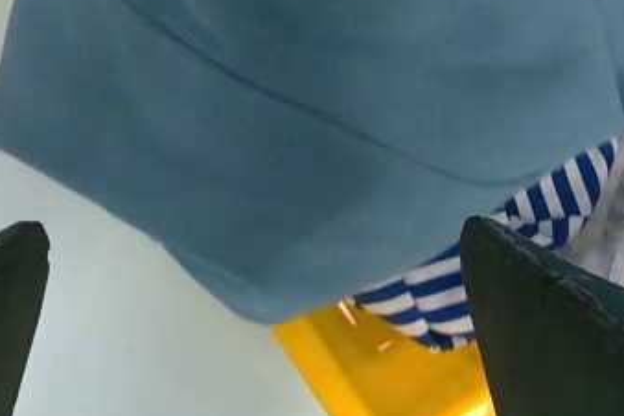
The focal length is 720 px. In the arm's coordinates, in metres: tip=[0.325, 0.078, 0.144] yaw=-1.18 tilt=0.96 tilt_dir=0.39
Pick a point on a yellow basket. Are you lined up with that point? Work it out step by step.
Yellow basket: at (404, 404)
Spot straight below the gripper: (253, 233)
Offset right in the image: about 0.048 m
Offset up in the image: about -0.058 m
Image right, in the arm's axes = (cos(yaw), sin(yaw)) = (cos(-1.18), sin(-1.18)) = (0.381, -0.925)
Image up, in the arm's axes = (-sin(yaw), cos(yaw)) = (0.925, 0.381)
Move = offset right * image right + offset up * image up = 0.048 * (0.381, -0.925) + (-0.058) * (0.925, 0.381) = (-0.035, -0.066) m
Goal = tip + move = (0.325, 0.078) + (-0.035, -0.066) = (0.290, 0.012) m
Distance to move = sqrt((-0.035)^2 + (-0.066)^2) = 0.075 m
Lined up (within 0.02 m)? 0.075 >= 0.02, so no
